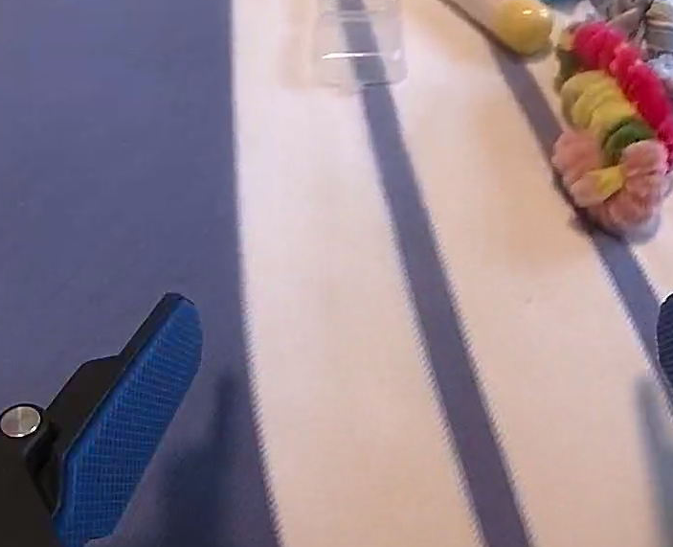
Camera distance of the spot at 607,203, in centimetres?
15.0 centimetres
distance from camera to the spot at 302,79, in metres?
0.195 metres
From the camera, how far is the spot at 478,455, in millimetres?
130 millimetres
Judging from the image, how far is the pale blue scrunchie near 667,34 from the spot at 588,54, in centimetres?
3.1 centimetres
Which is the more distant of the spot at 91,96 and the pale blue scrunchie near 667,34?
the spot at 91,96
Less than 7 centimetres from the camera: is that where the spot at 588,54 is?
no
